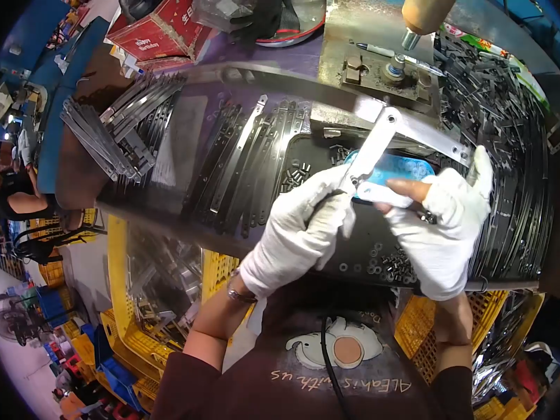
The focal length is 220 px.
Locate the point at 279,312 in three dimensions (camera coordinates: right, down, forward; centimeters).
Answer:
(-0.2, 18.2, 35.1)

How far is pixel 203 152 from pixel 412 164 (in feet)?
1.238

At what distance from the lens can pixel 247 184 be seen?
1.252 ft

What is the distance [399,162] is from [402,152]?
1.6 cm

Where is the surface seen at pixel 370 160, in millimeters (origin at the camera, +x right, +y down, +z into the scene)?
(64, -35, 141)

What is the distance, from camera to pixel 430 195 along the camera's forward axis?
0.120 m

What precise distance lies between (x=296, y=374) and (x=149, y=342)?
32.30 inches

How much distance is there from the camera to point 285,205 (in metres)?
0.170

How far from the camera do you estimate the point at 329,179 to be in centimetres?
15.6

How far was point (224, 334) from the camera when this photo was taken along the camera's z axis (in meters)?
0.277

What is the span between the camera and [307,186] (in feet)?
0.540

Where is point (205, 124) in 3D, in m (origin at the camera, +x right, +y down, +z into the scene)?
(-0.156, -0.177, 0.404)

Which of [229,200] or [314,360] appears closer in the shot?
[314,360]

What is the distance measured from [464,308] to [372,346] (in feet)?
0.428

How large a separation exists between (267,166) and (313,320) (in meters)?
0.267

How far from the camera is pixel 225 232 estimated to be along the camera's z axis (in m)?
0.401

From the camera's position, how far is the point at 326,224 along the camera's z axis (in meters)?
0.165

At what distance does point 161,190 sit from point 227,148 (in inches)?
7.23

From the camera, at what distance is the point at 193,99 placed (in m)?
0.408
